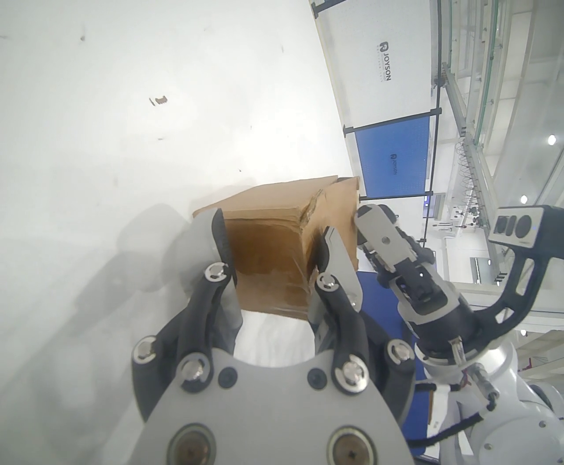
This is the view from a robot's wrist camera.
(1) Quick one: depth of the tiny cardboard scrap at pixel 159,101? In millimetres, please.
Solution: 123 mm
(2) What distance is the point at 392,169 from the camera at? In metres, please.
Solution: 3.307 m
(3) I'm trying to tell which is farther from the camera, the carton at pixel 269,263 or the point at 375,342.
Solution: The carton at pixel 269,263
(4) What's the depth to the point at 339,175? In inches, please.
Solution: 18.9 in
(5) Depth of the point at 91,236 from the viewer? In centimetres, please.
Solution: 9.6 cm
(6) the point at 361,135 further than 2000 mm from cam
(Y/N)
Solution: Y
